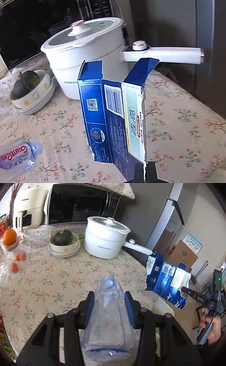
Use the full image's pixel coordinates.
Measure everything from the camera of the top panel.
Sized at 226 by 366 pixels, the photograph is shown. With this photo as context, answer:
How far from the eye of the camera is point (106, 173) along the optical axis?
284mm

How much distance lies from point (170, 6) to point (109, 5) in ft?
0.692

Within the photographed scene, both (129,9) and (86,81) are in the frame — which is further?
(129,9)

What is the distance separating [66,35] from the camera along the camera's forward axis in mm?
468

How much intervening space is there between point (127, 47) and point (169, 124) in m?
0.233

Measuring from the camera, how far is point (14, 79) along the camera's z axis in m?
0.624

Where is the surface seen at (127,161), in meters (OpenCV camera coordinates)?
(0.013, 0.066, 0.152)

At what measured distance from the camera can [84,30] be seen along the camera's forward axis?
43.6 centimetres

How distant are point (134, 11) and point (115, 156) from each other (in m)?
0.829

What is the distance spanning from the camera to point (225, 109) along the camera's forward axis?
567 mm

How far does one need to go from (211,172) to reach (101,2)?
23.66 inches

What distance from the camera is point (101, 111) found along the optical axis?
0.187 meters

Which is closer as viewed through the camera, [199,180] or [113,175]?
[199,180]

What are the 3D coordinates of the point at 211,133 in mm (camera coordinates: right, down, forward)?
(192, 78, 287)

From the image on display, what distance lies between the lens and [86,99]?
0.640 ft

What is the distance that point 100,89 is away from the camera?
182 millimetres

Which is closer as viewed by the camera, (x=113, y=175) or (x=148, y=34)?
(x=113, y=175)
